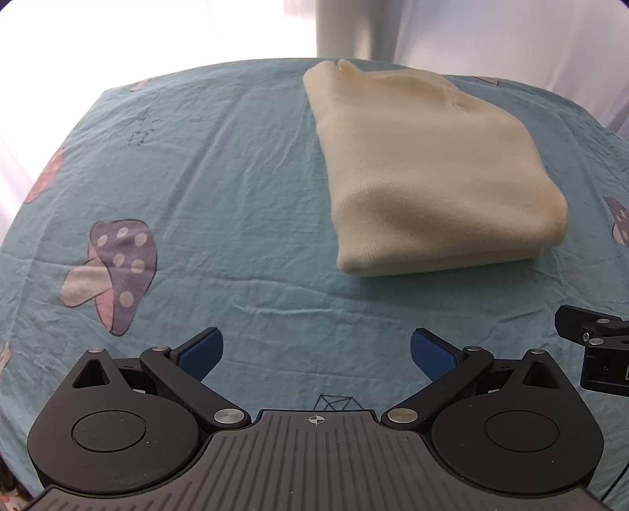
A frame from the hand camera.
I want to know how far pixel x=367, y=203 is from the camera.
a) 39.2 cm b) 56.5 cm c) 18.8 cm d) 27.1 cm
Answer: c)
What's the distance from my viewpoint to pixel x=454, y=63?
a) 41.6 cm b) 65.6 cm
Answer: a)
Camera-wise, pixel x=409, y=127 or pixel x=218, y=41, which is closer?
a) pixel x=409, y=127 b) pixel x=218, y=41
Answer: a)
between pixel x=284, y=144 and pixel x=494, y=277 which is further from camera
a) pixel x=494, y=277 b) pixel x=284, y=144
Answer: b)
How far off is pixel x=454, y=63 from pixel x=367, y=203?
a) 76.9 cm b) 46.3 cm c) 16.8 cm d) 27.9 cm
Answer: b)
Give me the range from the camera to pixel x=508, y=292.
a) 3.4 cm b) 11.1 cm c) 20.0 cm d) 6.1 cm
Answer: c)
